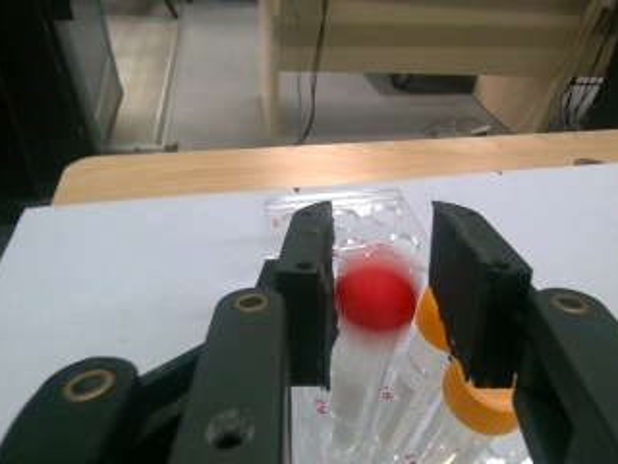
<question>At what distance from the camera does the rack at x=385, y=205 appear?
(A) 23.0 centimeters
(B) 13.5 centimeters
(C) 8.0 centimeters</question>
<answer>A</answer>
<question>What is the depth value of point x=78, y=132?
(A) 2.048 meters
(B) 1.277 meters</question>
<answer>B</answer>
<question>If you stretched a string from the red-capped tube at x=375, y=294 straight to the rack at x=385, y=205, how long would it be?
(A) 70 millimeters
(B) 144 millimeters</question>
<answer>B</answer>
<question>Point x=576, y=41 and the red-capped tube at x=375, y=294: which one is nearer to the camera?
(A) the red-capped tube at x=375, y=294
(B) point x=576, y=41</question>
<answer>A</answer>
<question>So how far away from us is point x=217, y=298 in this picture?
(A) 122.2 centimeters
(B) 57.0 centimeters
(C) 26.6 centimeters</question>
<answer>C</answer>
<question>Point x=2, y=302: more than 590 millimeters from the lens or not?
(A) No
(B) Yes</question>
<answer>A</answer>
